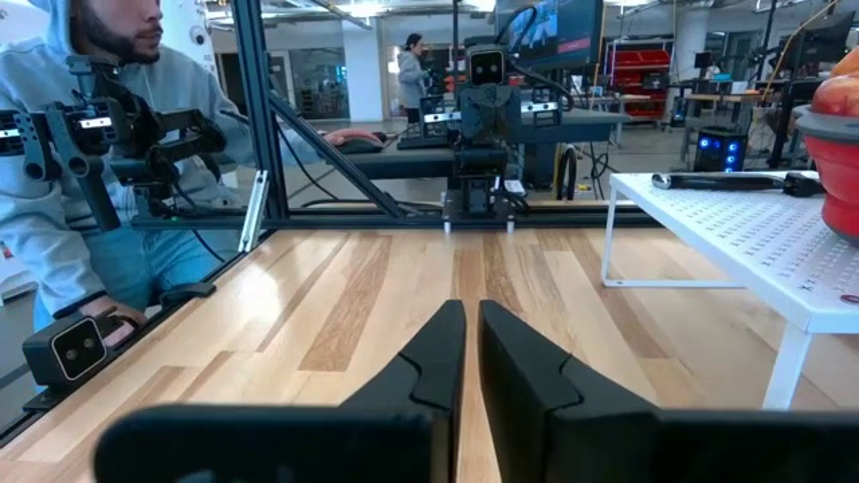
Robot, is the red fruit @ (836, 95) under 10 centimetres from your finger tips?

no

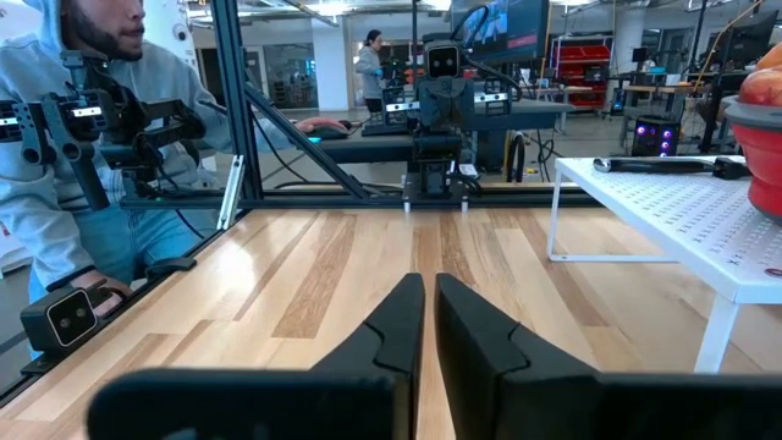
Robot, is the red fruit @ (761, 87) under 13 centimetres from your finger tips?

no

